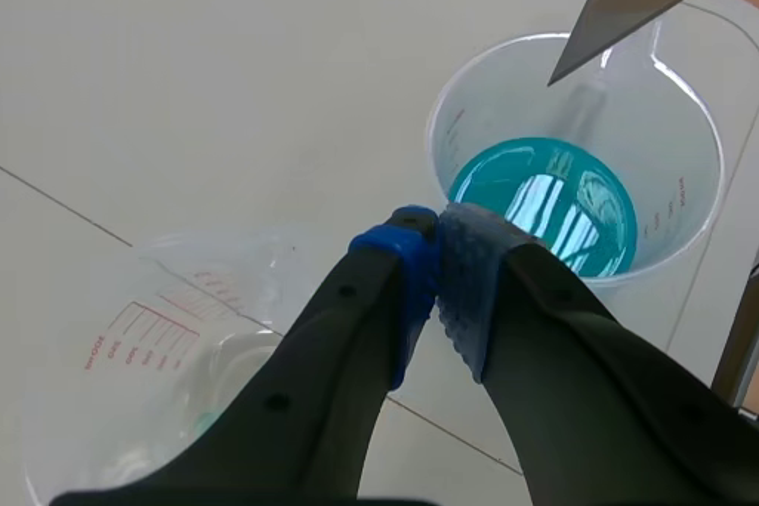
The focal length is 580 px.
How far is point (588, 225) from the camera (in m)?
0.24
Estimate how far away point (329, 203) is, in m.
0.28
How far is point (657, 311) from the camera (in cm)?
24.6
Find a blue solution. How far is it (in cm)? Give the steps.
Pixel: (543, 184)
Endpoints: (481, 153), (635, 245)
Span in the image = sqrt((635 - 481)^2 + (245 - 153)^2) = 179 px
Physical span ≈ 7.2 cm
Depth = focal length * physical span / span in the image = 580 * 7.2 / 179 = 23.3 cm
